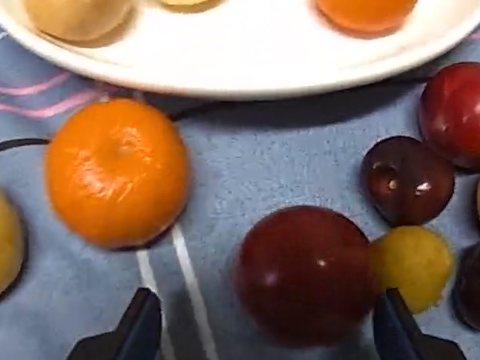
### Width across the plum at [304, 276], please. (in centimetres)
3.8 centimetres.

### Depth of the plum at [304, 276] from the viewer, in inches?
4.5 inches.

